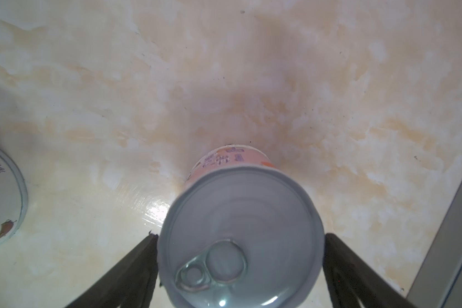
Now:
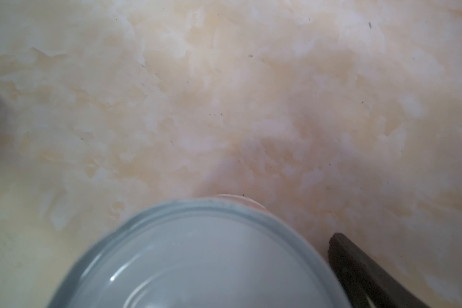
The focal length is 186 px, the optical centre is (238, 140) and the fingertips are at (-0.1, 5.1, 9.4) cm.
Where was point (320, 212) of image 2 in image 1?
[305, 145]
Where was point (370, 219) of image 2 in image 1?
[338, 144]
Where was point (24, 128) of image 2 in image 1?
[41, 113]
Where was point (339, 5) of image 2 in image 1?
out of view
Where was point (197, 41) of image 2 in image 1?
out of view
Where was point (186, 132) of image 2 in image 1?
[196, 98]
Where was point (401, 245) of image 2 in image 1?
[355, 157]
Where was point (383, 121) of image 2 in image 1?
[354, 68]
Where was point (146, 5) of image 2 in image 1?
out of view
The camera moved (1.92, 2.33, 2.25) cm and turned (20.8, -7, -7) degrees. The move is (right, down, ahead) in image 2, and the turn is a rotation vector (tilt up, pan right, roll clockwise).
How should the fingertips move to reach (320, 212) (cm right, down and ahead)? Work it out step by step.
In image 1: (305, 145)
Lens distortion: small, but non-square pixels can throw off triangulation
Estimated depth ≈ 10.3 cm
Right of the camera ≈ 4.5 cm
Down from the camera ≈ 3.7 cm
Offset = (right, down, depth) − fingertips = (4.5, 3.7, 10.3) − (-0.1, 5.1, 9.4) = (4.6, -1.4, 0.9) cm
Would closing now pinch that exact spot? maybe
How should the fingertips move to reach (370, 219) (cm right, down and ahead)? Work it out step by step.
In image 1: (338, 144)
Lens distortion: small, but non-square pixels can throw off triangulation
Estimated depth ≈ 10.2 cm
Right of the camera ≈ 7.2 cm
Down from the camera ≈ 4.1 cm
Offset = (right, down, depth) − fingertips = (7.2, 4.1, 10.2) − (-0.1, 5.1, 9.4) = (7.3, -1.0, 0.8) cm
Would closing now pinch that exact spot? no
